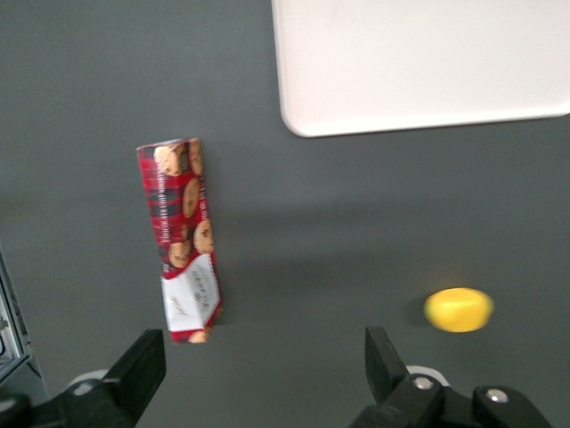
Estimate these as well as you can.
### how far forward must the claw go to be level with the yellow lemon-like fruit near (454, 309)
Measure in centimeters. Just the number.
28

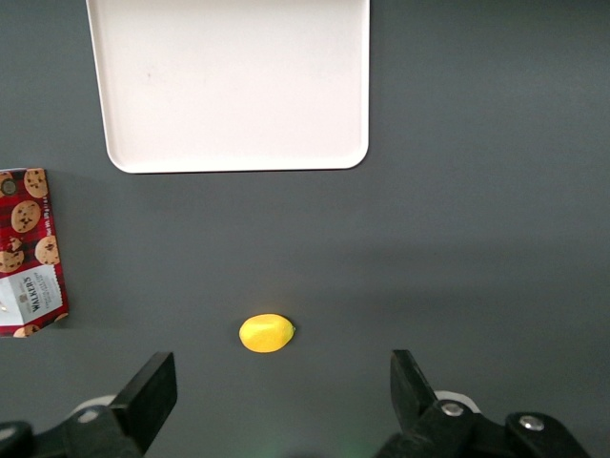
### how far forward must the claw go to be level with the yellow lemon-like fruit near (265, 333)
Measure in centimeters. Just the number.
37

